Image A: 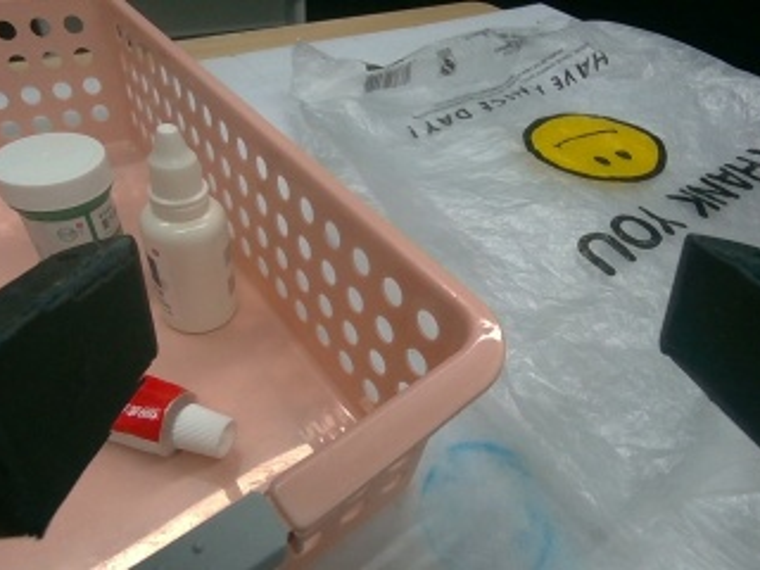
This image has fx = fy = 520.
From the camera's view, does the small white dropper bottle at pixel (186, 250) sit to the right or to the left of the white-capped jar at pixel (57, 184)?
right

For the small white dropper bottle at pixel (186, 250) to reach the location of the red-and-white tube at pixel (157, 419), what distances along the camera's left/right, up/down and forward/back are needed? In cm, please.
0.2 cm to the left / 5.5 cm down / 1.9 cm back

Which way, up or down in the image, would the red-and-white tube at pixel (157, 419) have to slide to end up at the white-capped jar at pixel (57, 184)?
up

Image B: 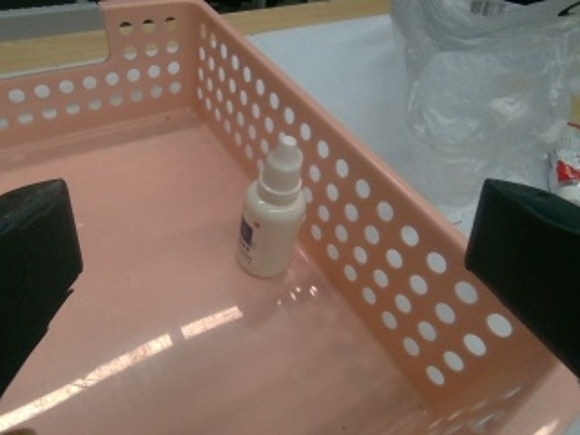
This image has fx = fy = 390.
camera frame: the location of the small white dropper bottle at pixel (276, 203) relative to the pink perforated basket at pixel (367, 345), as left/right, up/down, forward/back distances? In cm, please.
4.7 cm to the left / 7.1 cm up / 1.9 cm back

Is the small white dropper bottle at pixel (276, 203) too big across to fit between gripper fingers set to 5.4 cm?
no

